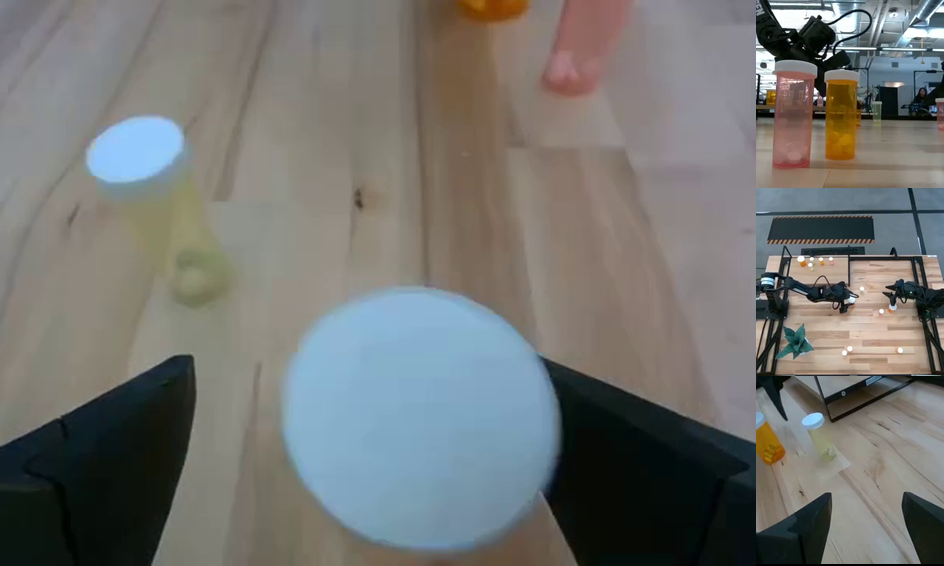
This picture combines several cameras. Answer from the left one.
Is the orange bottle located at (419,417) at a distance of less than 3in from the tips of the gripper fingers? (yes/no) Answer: yes
